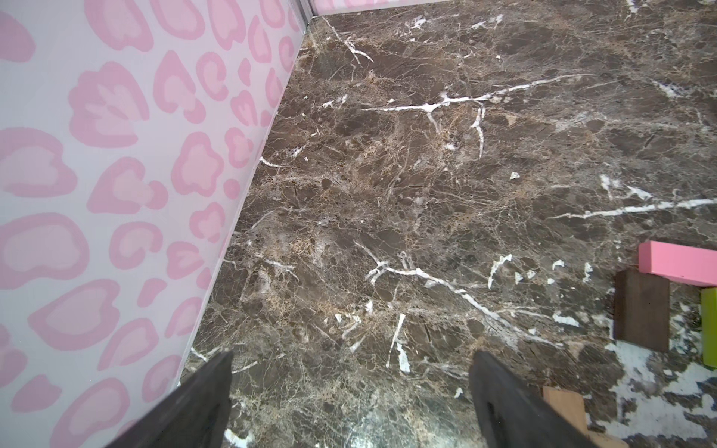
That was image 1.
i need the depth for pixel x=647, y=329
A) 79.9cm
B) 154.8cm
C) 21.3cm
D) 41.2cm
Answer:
C) 21.3cm
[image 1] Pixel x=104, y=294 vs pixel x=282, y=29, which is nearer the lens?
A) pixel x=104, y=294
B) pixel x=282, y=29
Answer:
A) pixel x=104, y=294
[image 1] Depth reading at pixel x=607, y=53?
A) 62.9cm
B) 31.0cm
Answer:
B) 31.0cm
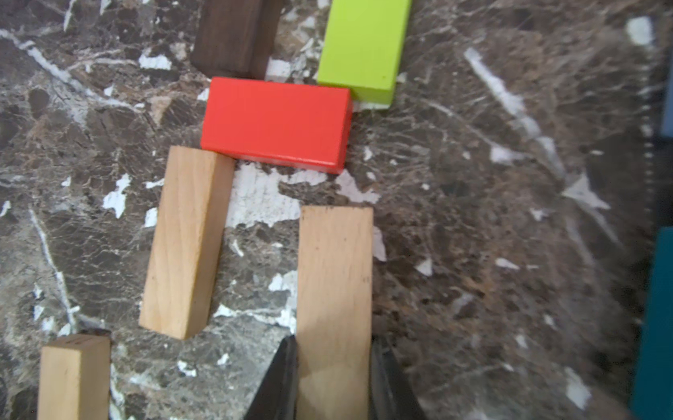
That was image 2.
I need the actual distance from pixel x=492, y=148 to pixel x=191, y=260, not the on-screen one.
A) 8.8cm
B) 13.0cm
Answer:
B) 13.0cm
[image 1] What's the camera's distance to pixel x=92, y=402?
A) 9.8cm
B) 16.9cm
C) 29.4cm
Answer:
C) 29.4cm
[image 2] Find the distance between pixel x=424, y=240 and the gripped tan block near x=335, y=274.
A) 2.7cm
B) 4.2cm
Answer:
B) 4.2cm
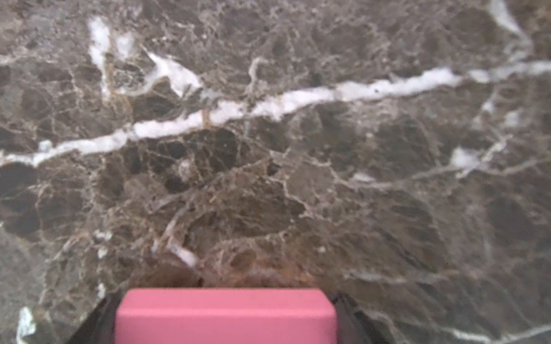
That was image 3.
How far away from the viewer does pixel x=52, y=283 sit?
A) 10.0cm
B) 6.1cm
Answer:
A) 10.0cm
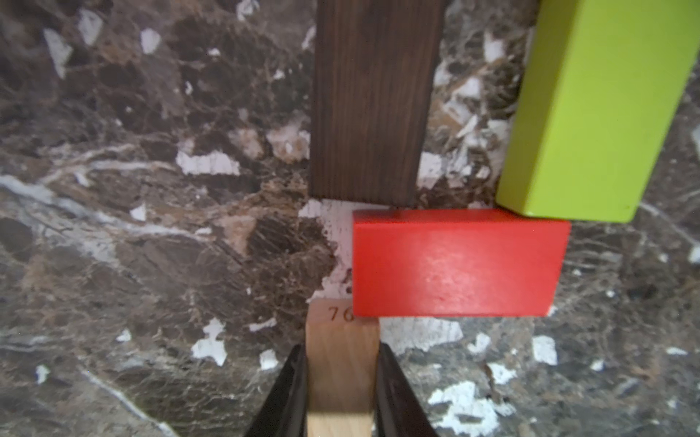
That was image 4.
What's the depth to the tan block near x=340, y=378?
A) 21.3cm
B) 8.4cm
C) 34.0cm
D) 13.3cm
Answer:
B) 8.4cm
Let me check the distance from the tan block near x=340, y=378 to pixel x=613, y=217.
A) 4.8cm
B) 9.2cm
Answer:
B) 9.2cm
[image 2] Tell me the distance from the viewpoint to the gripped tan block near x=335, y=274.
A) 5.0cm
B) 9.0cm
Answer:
B) 9.0cm
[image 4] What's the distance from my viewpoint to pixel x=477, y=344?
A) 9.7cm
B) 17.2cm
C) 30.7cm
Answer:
A) 9.7cm
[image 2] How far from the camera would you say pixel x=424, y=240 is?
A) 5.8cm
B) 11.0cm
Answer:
B) 11.0cm
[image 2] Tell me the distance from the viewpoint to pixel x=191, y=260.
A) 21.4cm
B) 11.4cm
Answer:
B) 11.4cm
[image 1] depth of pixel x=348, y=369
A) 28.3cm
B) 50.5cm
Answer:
A) 28.3cm
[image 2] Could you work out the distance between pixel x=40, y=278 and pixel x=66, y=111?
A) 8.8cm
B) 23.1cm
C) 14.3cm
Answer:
A) 8.8cm
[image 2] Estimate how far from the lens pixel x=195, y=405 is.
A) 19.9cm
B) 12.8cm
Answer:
B) 12.8cm
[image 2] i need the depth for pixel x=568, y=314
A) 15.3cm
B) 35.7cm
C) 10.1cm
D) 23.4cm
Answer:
C) 10.1cm
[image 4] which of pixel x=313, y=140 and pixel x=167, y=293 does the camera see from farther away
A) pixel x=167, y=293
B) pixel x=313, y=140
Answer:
A) pixel x=167, y=293
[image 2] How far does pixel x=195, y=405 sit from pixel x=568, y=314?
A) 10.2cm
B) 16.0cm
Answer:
B) 16.0cm
